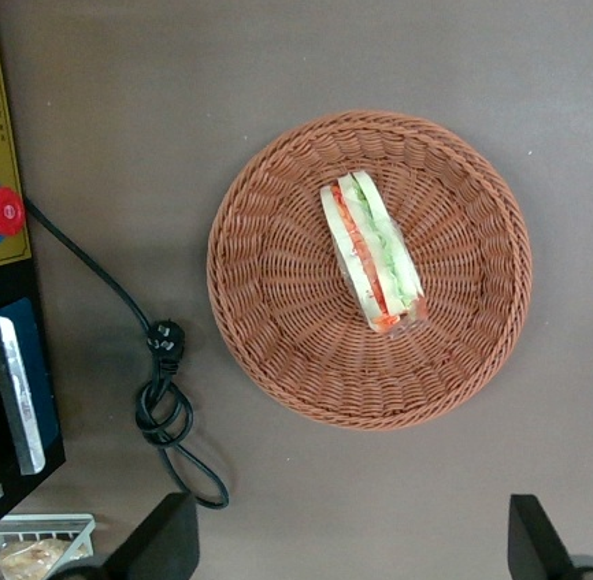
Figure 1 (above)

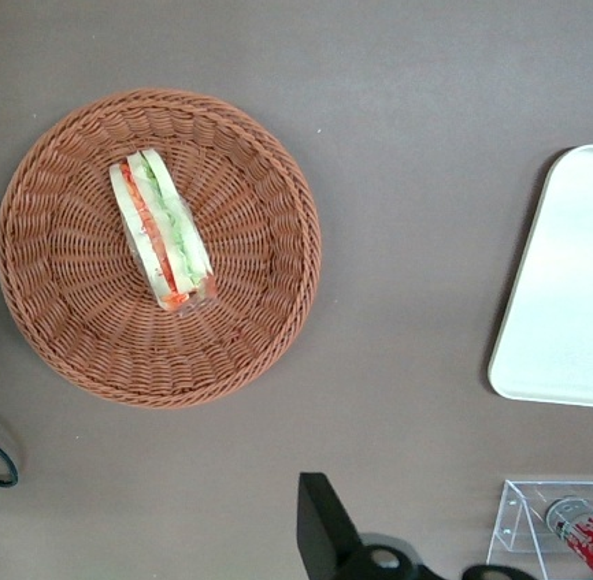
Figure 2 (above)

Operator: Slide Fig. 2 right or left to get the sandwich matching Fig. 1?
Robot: right
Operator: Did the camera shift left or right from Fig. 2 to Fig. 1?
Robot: left
